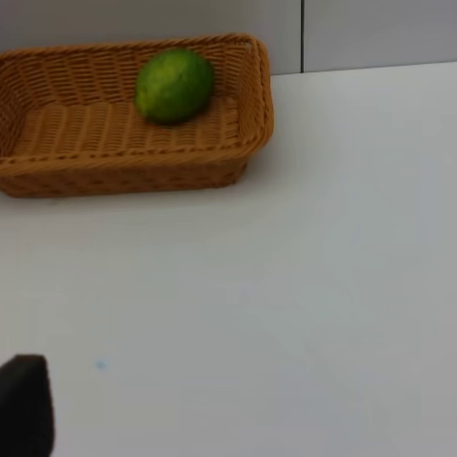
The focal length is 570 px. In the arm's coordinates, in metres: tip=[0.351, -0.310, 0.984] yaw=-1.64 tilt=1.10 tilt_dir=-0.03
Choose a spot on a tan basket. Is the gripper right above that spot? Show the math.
Tan basket: pixel (114, 170)
Where the gripper would land: below the image
Offset right in the image ≈ -0.132 m
Offset up in the image ≈ 0.319 m
Image right, in the arm's axes = (cos(yaw), sin(yaw)) = (cos(-1.64), sin(-1.64)) = (-0.069, -0.998)
Image up, in the arm's axes = (-sin(yaw), cos(yaw)) = (0.998, -0.069)
Move = offset right × image right + offset up × image up = -0.132 × (-0.069, -0.998) + 0.319 × (0.998, -0.069) = (0.327, 0.110) m
New position = tip + move = (0.351, -0.310) + (0.327, 0.110) = (0.678, -0.200) m
Length of the move = √(0.327² + 0.110²) = 0.345 m
Lined up (within 0.02 m)? 0.345 ≥ 0.02, so no
